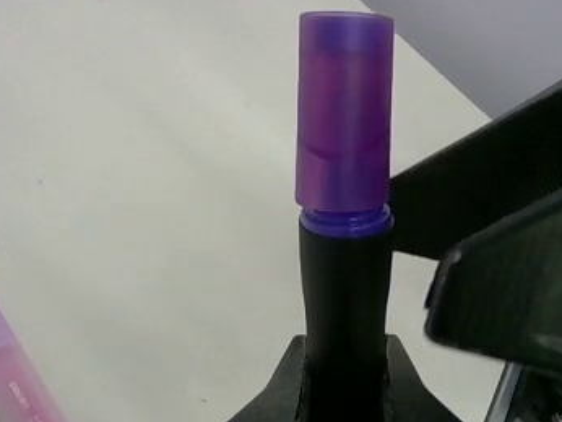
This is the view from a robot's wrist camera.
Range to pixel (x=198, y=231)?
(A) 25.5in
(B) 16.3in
B
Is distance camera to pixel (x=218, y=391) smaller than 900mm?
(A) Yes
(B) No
A
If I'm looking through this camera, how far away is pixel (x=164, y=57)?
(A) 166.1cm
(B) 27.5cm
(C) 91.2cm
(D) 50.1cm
D
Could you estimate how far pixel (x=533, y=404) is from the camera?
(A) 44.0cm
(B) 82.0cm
A
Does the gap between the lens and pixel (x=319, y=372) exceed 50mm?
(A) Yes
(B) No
A
